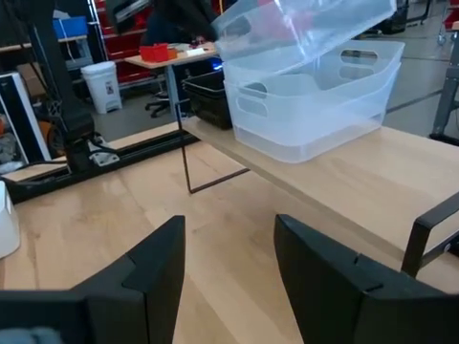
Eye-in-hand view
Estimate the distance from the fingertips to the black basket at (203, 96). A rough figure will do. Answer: 38cm away.
